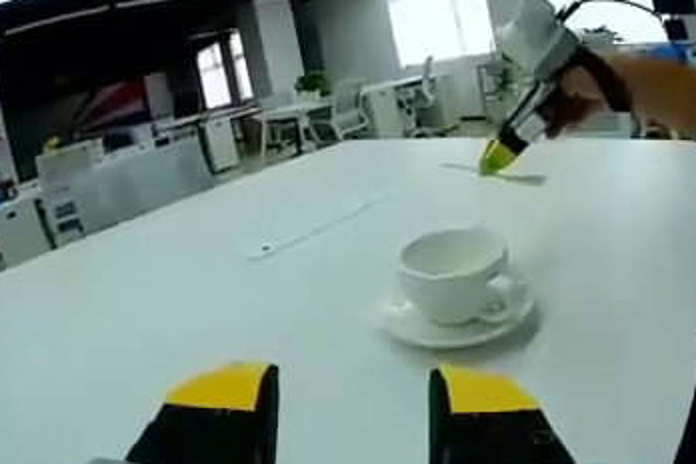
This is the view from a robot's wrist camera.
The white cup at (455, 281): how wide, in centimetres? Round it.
The white cup at (455, 281): about 9 cm.
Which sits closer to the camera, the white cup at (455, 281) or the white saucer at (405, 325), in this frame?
The white cup.
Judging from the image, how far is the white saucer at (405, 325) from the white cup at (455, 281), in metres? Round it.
I get 0.08 m.
